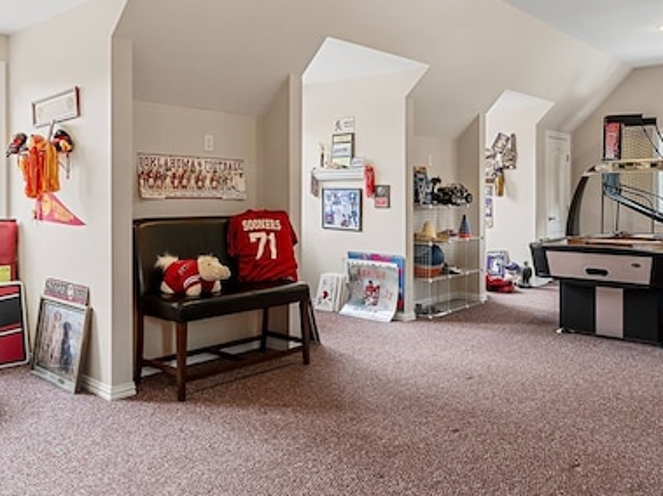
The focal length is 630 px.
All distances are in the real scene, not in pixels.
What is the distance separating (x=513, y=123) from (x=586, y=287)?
3.56 meters

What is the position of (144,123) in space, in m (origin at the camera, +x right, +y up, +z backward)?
(-1.27, 0.85, -4.25)

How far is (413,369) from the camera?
14.4 feet

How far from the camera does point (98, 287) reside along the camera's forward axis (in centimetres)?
386

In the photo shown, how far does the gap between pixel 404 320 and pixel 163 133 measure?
9.58 ft

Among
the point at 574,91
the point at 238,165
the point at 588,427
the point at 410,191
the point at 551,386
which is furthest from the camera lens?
the point at 574,91

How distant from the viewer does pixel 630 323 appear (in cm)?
505

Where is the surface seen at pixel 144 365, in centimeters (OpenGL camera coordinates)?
(-121, -76, -413)

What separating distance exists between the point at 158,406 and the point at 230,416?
479mm

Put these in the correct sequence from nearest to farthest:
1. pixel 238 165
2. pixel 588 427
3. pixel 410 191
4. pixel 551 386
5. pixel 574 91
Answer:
pixel 588 427
pixel 551 386
pixel 238 165
pixel 410 191
pixel 574 91

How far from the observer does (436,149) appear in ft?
22.7

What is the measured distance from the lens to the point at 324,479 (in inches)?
107

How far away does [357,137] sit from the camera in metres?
6.35

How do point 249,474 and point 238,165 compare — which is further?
point 238,165

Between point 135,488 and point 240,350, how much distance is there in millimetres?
2187

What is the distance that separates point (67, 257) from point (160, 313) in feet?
2.63

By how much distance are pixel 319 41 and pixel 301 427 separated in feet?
9.11

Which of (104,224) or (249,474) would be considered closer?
(249,474)

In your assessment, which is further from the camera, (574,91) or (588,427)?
(574,91)

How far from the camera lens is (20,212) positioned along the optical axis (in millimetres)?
4651

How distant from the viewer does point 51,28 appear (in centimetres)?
416

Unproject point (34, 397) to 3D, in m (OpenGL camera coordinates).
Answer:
(-1.76, -0.88, -3.80)

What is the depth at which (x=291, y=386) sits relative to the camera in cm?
398
